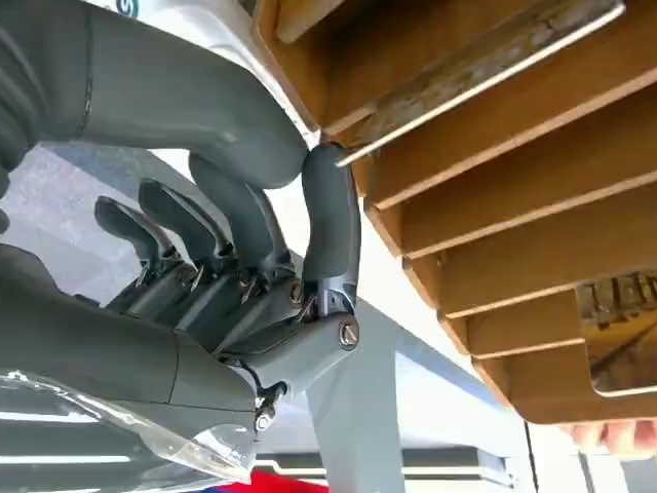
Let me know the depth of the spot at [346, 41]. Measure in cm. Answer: 14.8 centimetres.
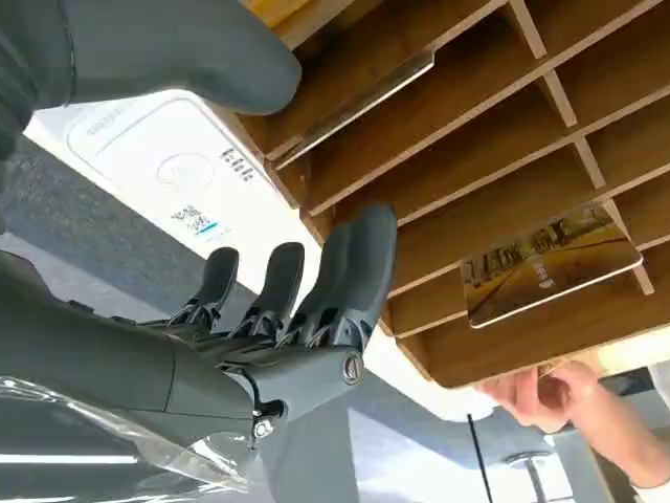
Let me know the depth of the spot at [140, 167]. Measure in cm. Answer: 23.8 centimetres.
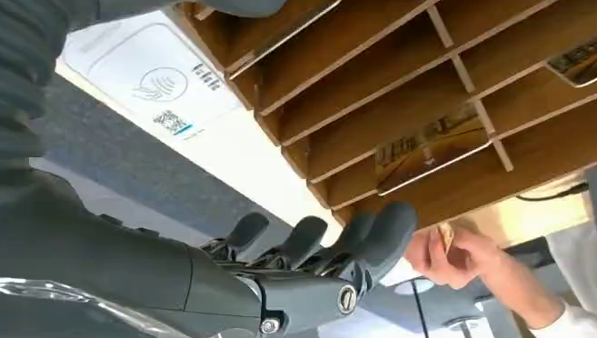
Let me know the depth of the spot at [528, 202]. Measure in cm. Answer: 49.0 centimetres.
